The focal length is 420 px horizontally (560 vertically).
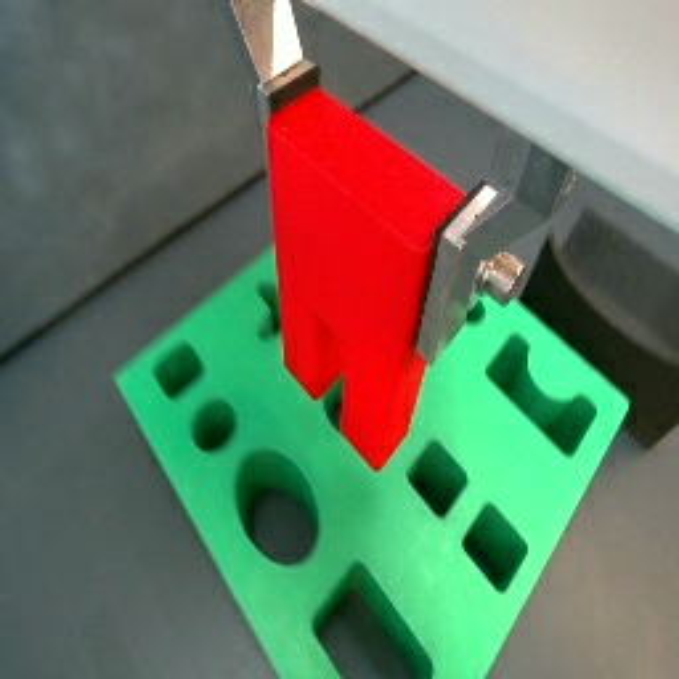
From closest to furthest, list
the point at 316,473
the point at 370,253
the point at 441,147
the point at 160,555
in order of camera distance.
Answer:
the point at 370,253 → the point at 316,473 → the point at 160,555 → the point at 441,147

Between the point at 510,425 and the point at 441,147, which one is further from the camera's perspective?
the point at 441,147

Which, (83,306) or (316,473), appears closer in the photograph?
(316,473)

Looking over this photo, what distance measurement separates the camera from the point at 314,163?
0.123 m

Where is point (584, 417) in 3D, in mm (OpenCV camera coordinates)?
(164, 37, 267)

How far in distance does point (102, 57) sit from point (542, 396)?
1.269 ft

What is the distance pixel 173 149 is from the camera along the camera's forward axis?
36.9cm

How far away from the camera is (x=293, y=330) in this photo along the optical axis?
0.588 feet

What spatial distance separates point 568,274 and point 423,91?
0.927 ft

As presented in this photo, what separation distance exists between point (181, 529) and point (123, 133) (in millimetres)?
250

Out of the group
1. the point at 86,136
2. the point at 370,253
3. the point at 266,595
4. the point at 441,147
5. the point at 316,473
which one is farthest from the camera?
the point at 441,147

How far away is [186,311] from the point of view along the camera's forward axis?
345 millimetres

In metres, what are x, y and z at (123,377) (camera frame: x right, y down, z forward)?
(-0.132, 0.017, 0.262)

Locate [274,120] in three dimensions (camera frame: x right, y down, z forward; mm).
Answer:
(-18, -53, 132)

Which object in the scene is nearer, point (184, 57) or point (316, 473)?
point (316, 473)

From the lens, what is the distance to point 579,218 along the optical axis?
0.363m

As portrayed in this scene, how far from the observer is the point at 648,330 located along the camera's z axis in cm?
33.6

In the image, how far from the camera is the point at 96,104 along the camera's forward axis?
1.106ft

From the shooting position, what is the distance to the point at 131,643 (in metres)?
0.241

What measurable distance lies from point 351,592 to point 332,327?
156 mm

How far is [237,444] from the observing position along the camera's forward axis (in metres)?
0.243

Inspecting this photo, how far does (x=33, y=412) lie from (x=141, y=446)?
3.50 inches

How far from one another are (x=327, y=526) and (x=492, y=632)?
3.53 inches
